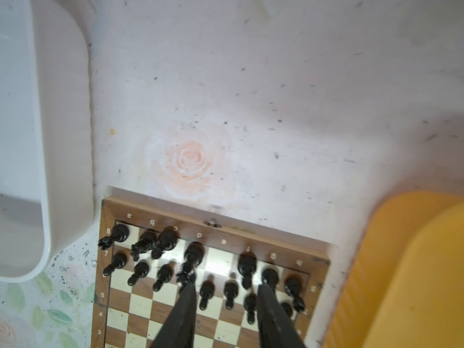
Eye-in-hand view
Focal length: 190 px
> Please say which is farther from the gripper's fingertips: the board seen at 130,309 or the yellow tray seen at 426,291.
yellow tray
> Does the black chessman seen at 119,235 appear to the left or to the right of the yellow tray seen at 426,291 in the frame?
left
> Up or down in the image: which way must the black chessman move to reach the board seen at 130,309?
down
